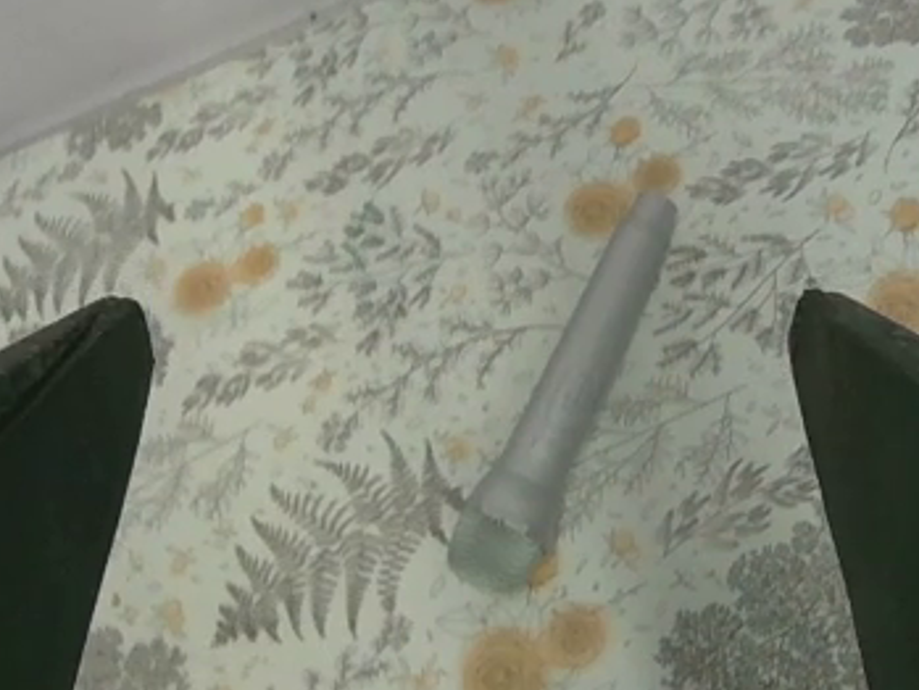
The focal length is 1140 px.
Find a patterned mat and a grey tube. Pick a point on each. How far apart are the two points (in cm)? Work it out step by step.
Patterned mat: pixel (322, 190), depth ≈ 75.5 cm
Grey tube: pixel (570, 391), depth ≈ 59.8 cm
Difference across the image ≈ 18.2 cm
Depth difference = 75.5 − 59.8 = 15.7 cm
Total distance = √(difference across the image² + depth difference²) = √(18.2² + 15.7²) = 24.0 cm
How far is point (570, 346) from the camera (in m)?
0.616
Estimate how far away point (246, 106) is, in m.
0.816
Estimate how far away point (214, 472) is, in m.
0.670
